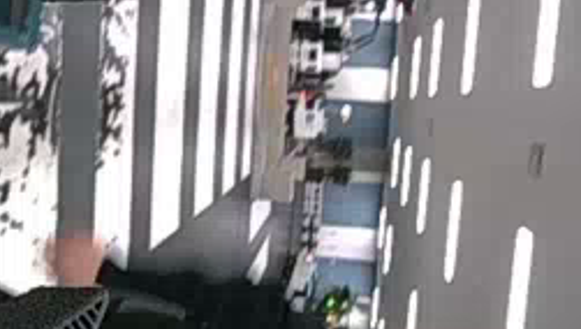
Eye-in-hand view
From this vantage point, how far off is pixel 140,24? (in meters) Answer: 2.763 meters.
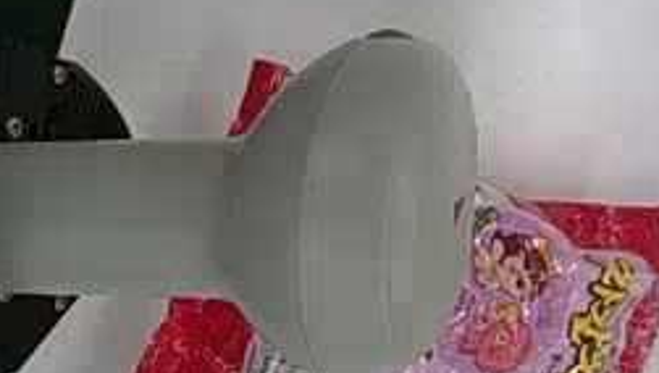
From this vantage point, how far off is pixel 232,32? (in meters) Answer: 0.268 meters.
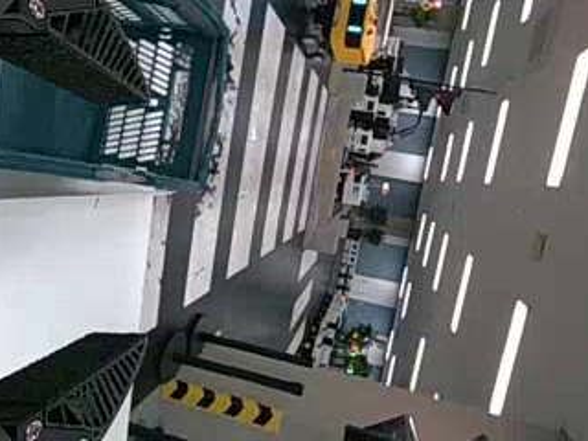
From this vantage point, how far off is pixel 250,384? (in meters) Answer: 2.738 meters.
